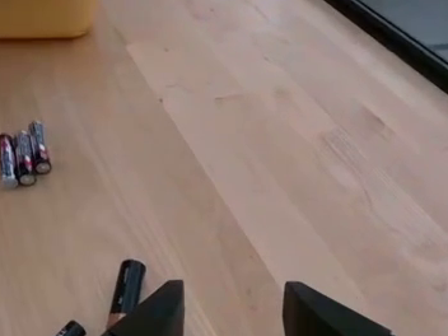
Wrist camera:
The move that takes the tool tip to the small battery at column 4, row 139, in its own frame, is 13.5 cm left, 1.4 cm up and 17.1 cm forward.
